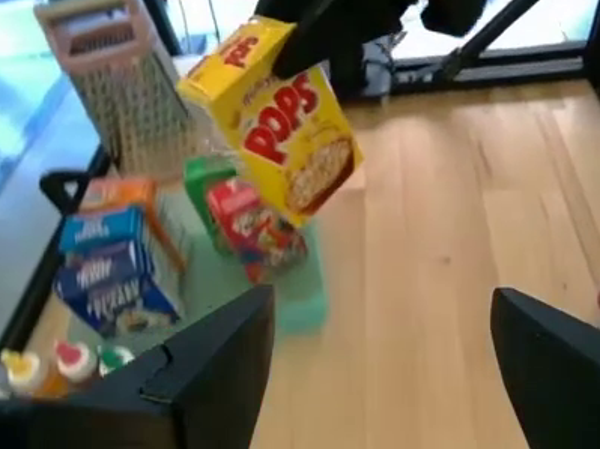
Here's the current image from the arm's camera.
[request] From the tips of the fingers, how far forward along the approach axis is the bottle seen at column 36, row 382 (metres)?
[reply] Around 0.24 metres forward.
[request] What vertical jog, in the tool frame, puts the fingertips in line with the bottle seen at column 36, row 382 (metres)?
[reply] It's 0.21 metres down in the gripper's frame.
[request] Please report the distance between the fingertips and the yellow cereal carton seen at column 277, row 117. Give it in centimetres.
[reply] My estimate: 21 centimetres.
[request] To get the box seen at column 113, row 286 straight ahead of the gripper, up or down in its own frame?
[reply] Move the gripper down.
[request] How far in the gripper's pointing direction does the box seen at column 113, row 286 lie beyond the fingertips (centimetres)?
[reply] Around 29 centimetres forward.
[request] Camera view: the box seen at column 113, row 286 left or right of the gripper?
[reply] Left, judging by the image.
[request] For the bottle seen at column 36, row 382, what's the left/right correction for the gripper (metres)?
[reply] Probably 0.27 metres left.
